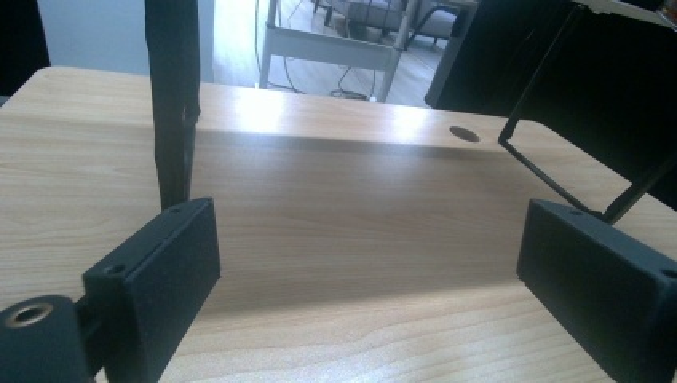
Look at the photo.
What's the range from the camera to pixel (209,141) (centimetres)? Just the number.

30.8

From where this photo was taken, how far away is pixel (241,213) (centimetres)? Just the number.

24.2

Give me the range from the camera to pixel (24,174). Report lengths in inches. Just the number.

8.6

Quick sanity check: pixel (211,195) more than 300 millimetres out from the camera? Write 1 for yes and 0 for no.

0

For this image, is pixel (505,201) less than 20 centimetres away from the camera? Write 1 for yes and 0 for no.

0

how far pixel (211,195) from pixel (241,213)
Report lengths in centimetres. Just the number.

2.8

